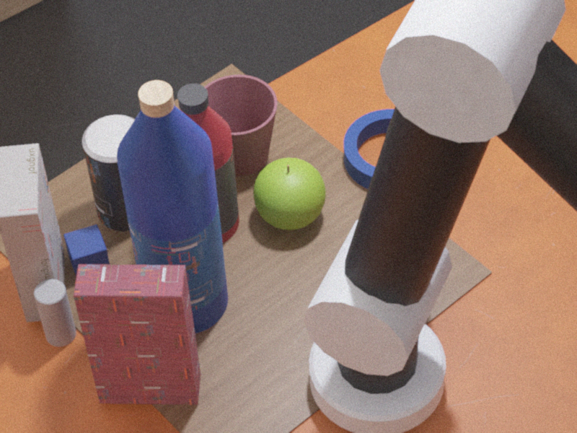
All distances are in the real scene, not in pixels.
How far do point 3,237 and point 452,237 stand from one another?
1.572 feet

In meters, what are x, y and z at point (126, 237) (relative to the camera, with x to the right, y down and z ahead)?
(-0.175, 0.022, 1.621)

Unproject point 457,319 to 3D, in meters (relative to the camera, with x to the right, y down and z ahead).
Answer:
(0.174, 0.105, 1.541)

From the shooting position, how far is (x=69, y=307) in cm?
150.9

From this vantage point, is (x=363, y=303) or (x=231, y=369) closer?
(x=363, y=303)

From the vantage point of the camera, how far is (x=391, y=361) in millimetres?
1353

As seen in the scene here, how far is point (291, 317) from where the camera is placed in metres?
1.547

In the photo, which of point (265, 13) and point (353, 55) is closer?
point (353, 55)

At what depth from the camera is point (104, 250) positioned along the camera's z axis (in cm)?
156.5

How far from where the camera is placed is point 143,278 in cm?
135.7

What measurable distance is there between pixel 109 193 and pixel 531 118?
614 mm

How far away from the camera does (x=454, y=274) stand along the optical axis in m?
1.574

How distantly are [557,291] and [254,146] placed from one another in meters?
0.357

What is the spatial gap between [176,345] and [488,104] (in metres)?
0.472

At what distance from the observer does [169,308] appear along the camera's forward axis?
4.454 feet

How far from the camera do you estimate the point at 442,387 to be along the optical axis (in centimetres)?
146.3

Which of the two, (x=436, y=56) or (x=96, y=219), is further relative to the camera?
(x=96, y=219)

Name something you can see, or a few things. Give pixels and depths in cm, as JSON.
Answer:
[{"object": "cup", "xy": [245, 114], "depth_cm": 168.5}]
